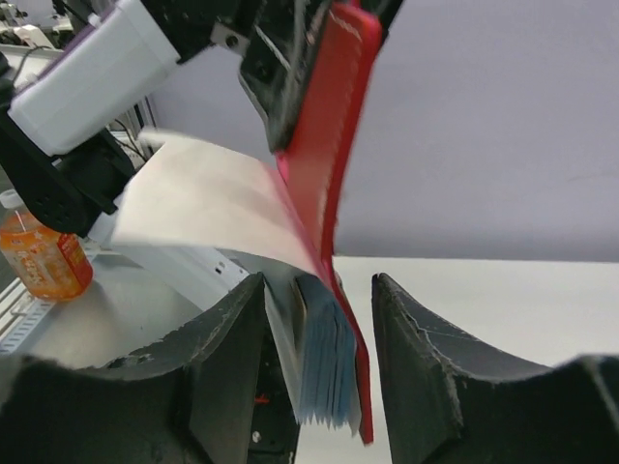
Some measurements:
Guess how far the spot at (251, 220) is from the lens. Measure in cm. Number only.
12.8
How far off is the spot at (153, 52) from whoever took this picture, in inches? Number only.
11.9
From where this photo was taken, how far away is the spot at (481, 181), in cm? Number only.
68.7
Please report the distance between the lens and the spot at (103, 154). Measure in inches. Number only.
17.0
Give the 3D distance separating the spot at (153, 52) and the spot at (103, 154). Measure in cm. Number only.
16.8
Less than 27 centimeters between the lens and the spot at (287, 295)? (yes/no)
Yes
